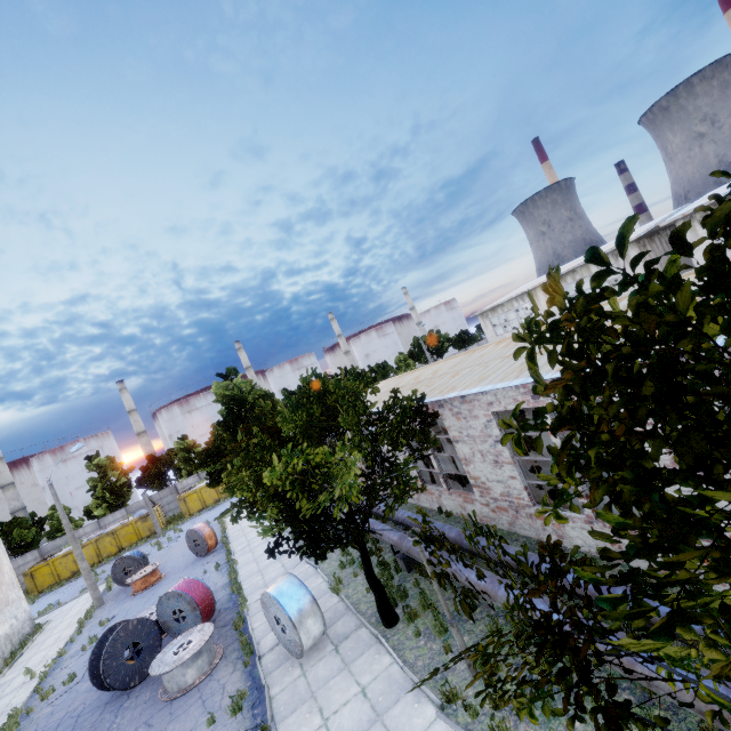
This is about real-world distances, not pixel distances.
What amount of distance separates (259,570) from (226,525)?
13.1 meters

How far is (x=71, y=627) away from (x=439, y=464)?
2475 centimetres

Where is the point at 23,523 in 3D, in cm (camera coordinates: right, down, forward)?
(-4115, 1903, 4397)

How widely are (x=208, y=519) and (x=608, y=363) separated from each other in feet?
134

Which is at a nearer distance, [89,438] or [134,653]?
[134,653]

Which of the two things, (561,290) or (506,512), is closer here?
(561,290)

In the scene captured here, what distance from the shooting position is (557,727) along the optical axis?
6266mm

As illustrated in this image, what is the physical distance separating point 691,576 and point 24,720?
901 inches

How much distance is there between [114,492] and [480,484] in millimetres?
48821

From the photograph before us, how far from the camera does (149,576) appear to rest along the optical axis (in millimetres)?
23188

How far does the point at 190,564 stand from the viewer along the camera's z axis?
947 inches

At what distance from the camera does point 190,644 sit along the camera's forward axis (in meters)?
12.4

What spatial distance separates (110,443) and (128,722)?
7608 cm

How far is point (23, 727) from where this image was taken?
13.5 m

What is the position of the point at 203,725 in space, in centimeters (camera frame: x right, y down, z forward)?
(-431, 961, 974)

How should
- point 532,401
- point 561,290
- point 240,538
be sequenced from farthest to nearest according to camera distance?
point 240,538 → point 532,401 → point 561,290

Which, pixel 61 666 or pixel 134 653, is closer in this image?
pixel 134 653

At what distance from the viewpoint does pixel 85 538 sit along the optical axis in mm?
39938

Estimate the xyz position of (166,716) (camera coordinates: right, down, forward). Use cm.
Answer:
(-585, 1031, 1073)

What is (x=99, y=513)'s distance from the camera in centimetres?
4591

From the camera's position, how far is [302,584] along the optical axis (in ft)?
36.0

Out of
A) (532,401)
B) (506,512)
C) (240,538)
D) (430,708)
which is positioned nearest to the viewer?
(430,708)

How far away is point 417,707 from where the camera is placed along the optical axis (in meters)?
7.69
